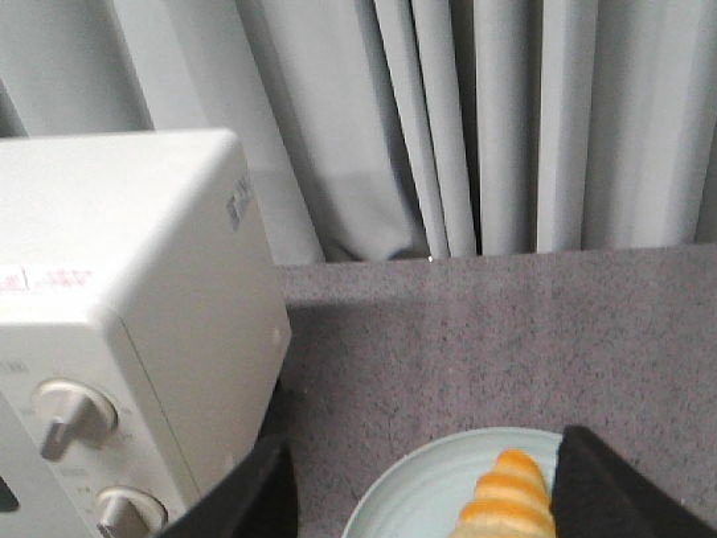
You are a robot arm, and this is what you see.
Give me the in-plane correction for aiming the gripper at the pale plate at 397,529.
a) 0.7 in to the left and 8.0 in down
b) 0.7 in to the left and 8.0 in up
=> a) 0.7 in to the left and 8.0 in down
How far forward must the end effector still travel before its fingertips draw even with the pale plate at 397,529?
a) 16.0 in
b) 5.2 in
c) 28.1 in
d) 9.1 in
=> d) 9.1 in
